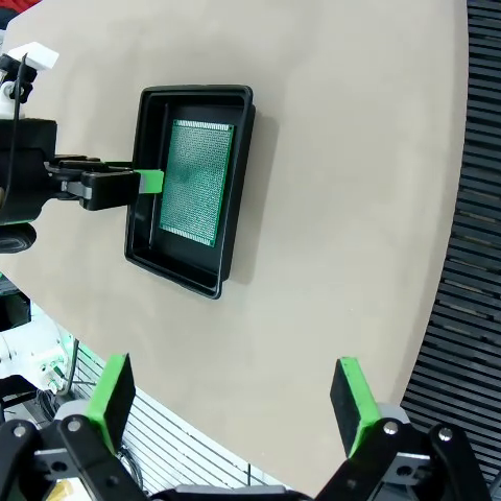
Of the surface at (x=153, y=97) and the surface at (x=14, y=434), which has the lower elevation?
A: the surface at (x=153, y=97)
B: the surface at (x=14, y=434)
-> A
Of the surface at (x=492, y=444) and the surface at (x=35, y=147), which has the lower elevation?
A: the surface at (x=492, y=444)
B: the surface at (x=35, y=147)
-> A
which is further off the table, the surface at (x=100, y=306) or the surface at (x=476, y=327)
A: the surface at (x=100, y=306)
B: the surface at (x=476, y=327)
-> B
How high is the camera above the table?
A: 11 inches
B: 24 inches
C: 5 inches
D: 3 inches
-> A
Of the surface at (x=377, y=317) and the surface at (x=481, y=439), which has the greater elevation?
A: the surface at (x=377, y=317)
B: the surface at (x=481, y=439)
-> B
